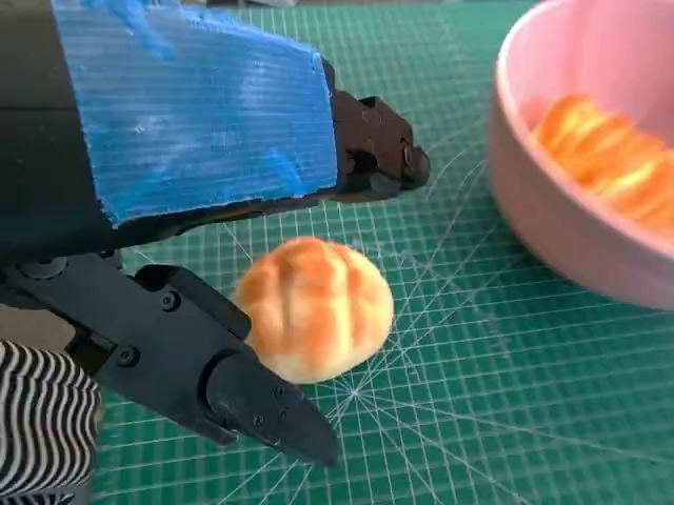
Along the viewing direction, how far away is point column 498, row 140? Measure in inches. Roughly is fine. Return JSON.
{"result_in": 8}
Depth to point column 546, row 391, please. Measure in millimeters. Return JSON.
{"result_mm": 214}
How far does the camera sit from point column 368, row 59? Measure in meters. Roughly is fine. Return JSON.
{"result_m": 0.34}
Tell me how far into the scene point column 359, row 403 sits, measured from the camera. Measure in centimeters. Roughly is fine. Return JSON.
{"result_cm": 21}
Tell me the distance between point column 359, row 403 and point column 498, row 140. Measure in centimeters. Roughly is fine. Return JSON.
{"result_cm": 14}
